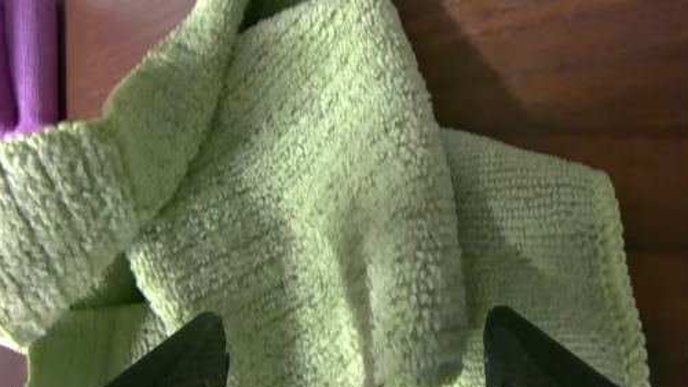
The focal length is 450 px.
The distance from the camera to the spot at (131, 197) is 12 centimetres.
Measured from the camera, the spot at (73, 170) is 11 centimetres away.
Looking at the spot at (171, 101) and the spot at (463, 322), the camera sits closer to the spot at (463, 322).
Measured point to point, the spot at (501, 55) and the spot at (535, 69) are 1 centimetre apart.
The camera sees the spot at (535, 69) at a depth of 11 centimetres.
A straight line from the spot at (505, 138) to the spot at (463, 322) would be 5 centimetres long.
Measured in 3D, the distance from the spot at (171, 101) to the spot at (73, 170) is 3 centimetres.
The z-distance from the camera to the spot at (505, 138) is 11 centimetres.
